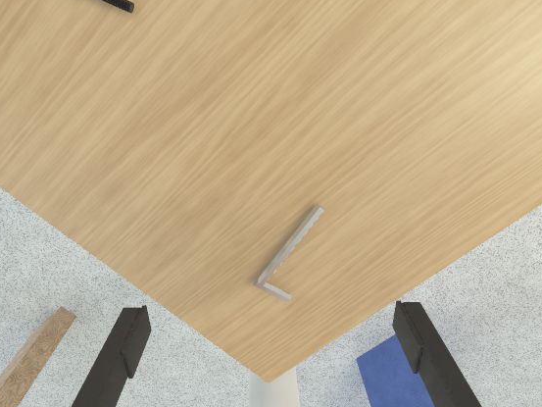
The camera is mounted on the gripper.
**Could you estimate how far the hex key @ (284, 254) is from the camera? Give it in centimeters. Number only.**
17.5

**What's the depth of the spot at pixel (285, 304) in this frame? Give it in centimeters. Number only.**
19.5

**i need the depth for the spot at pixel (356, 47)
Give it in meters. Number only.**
0.139

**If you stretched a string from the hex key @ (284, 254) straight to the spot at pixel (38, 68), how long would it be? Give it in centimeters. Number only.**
13.6

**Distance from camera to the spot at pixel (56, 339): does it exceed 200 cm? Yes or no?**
no

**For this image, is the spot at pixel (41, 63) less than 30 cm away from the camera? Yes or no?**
yes

